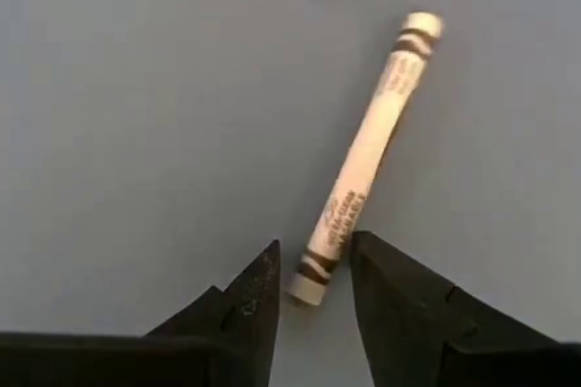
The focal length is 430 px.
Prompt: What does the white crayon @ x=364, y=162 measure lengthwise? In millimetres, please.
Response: Around 79 millimetres.

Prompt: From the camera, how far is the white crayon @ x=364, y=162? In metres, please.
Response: Around 0.105 metres.

